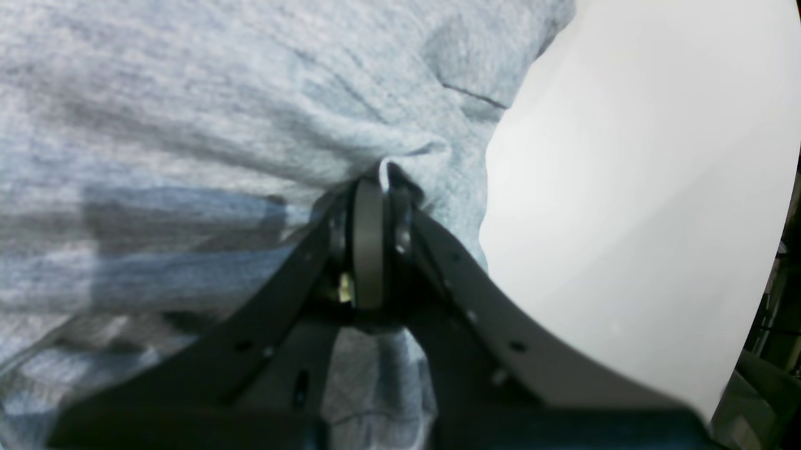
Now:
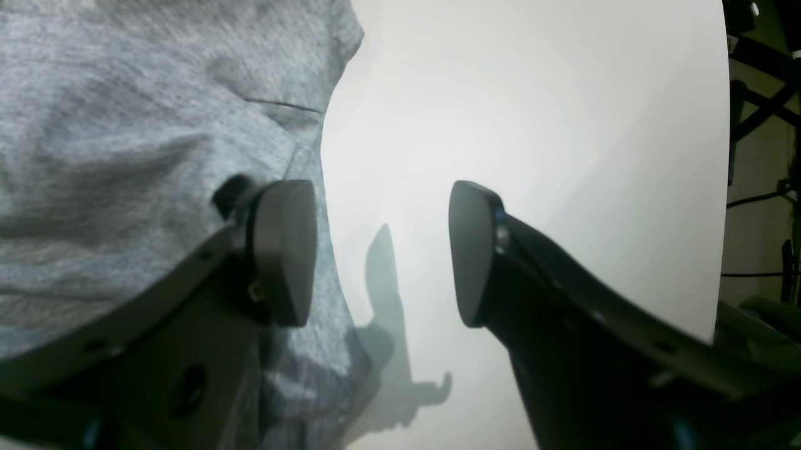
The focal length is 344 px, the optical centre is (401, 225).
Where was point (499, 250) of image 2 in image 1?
on the gripper
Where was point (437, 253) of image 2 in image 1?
[530, 258]
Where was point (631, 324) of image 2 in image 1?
on the gripper
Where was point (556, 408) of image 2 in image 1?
on the gripper
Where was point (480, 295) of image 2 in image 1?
on the gripper
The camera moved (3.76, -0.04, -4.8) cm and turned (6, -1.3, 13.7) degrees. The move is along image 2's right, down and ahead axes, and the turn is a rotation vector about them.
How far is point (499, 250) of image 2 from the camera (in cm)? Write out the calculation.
Match in image 1: it moves with the camera, so can't triangulate
Depth by eye ≈ 7.8 cm
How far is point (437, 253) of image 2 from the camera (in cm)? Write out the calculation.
Match in image 1: (530, 258)
Lens distortion: small
With the camera's turn undone = (530, 258) rotated by (-6, 1.3, -13.7) degrees = (549, 262)
Disparity in x = 549 - 437 = 112 px
Pixels from centre = 549 - 401 = 148 px
Depth = (focal length * move right - pixels from centre * move ahead) / disparity = (344 * 3.76 - 148 * (-4.8)) / 112 = (1293.44 - (-710.4)) / 112 = 2003.84 / 112 = 17.9 cm
